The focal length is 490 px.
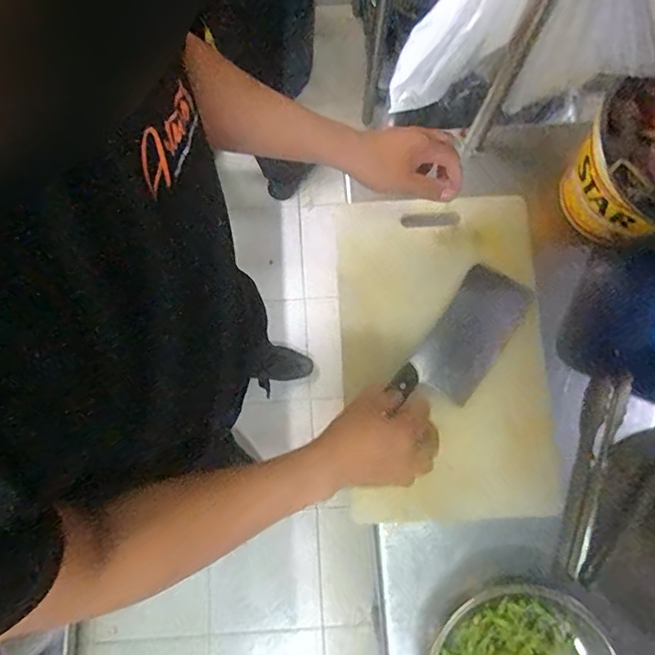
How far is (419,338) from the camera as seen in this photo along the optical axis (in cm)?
62.8

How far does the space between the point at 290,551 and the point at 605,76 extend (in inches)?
46.58

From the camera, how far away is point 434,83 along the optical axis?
50.7 cm

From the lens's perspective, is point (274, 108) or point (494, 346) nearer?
point (274, 108)

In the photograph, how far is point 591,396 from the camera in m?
0.615

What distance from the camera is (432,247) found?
25.61 inches

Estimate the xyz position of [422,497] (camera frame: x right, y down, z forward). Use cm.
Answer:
(11.1, 20.0, 58.0)

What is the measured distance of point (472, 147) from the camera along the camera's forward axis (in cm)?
66.3

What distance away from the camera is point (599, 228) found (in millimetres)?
593

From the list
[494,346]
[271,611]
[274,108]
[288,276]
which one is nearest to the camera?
[274,108]

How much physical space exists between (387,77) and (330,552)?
4.096 ft

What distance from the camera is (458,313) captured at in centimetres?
63.5

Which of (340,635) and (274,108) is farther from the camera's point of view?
(340,635)

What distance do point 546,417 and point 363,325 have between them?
251mm

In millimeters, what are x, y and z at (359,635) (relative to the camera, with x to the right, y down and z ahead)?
(81, 766, 1228)

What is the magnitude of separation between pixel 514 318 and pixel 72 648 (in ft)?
4.073

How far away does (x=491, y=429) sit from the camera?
600 mm

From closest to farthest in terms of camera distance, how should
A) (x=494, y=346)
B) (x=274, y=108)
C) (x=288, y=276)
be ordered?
(x=274, y=108) < (x=494, y=346) < (x=288, y=276)

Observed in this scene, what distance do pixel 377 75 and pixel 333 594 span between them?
4.453 feet

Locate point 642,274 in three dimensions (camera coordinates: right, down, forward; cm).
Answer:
(37.4, -6.2, 58.6)

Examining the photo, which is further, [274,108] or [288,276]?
[288,276]

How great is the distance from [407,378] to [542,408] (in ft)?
0.564

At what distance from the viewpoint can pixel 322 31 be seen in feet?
4.961
